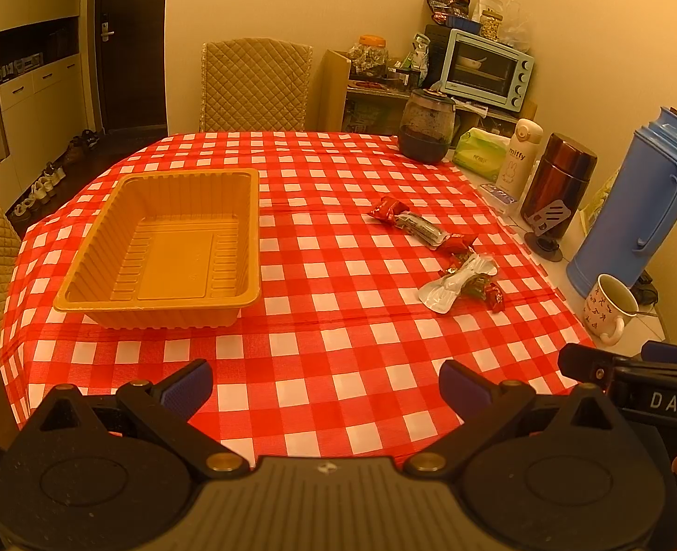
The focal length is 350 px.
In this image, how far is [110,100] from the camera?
2441 millimetres

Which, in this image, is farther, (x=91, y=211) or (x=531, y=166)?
(x=531, y=166)

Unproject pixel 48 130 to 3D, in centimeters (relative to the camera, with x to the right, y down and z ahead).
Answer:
(-217.6, -111.0, 175.4)

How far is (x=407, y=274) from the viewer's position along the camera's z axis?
1.503ft

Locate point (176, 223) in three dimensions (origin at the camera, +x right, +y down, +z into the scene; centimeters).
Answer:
(-23.9, -7.8, 47.0)

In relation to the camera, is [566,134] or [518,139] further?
[566,134]

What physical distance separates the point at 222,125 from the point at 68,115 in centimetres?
206.9

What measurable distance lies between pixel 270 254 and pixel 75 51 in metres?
3.188

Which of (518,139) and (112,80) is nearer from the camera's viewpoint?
(518,139)

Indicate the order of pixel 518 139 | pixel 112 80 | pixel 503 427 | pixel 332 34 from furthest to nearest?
pixel 112 80 → pixel 332 34 → pixel 518 139 → pixel 503 427

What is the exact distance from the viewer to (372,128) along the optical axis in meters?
1.577

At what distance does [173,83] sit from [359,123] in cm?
90.2

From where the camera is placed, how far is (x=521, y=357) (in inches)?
14.70

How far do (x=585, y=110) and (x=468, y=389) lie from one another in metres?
1.431

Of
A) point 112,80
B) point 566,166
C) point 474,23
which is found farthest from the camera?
point 112,80

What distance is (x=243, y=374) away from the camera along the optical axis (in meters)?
0.313

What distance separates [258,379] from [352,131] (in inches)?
56.89

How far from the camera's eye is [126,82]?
2.374 m

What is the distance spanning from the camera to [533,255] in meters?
0.552

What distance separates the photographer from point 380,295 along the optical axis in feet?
1.381

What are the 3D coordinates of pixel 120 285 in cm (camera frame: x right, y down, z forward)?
(-26.8, 1.2, 36.6)

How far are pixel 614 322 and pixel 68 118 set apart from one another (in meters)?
3.400

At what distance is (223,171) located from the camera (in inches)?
18.71
